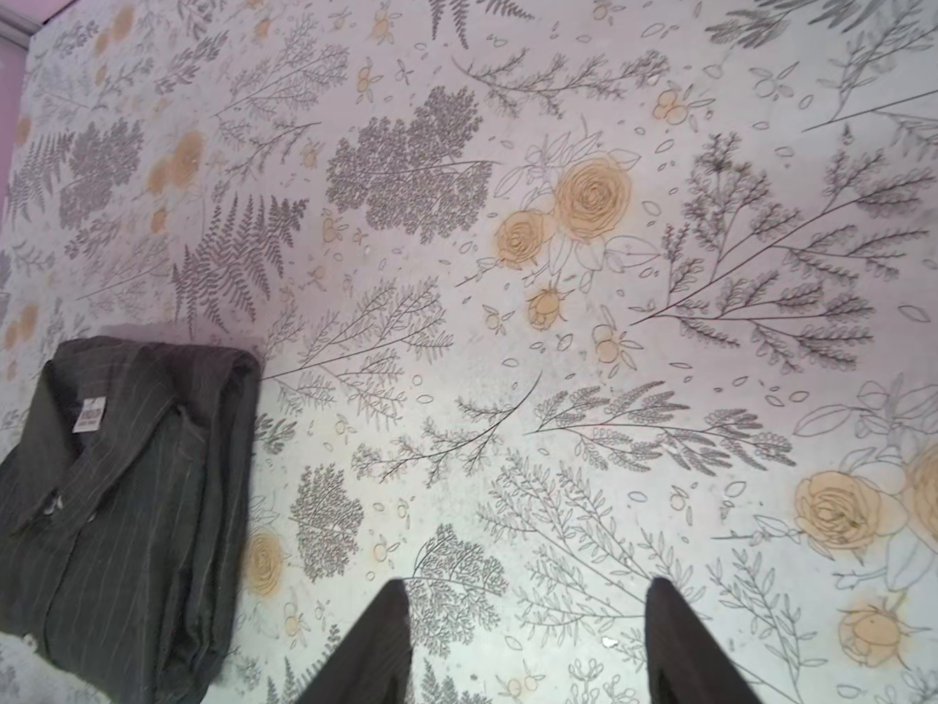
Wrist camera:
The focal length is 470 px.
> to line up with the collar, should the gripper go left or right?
Left.
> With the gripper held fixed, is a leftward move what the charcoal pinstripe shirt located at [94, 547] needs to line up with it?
No.
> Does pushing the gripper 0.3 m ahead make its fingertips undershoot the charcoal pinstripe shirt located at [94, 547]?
No.
